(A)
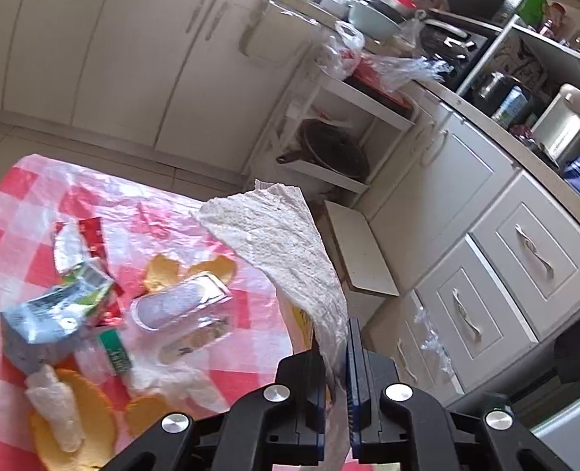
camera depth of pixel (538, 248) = 54.4 cm.
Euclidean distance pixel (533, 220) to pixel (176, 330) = 70.5 cm.
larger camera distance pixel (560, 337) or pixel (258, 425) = Pixel (560, 337).
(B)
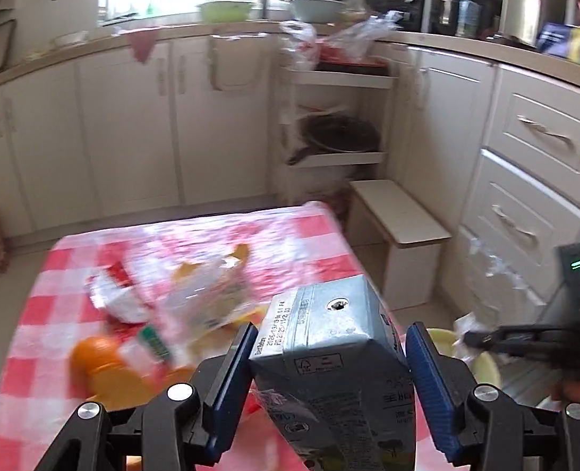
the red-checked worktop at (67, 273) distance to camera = 42.6 cm.
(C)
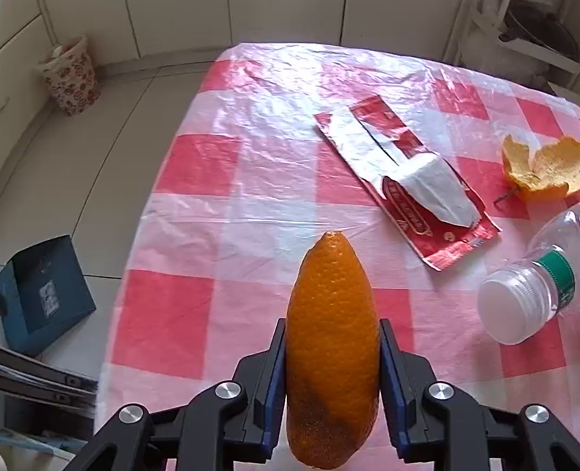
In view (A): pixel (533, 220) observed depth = 56.7 cm.
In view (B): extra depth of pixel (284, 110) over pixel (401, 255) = 21.7 cm.
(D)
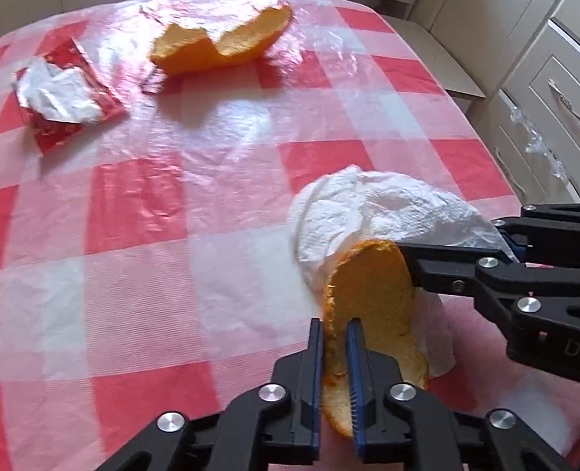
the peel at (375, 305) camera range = 11.7 cm.
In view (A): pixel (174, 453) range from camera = 5.3 cm.
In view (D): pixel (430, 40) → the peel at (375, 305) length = 91.3 cm.
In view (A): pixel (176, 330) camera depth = 26.5 cm.
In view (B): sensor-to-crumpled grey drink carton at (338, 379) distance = 9.4 cm.
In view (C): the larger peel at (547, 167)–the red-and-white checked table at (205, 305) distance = 29.4 cm.
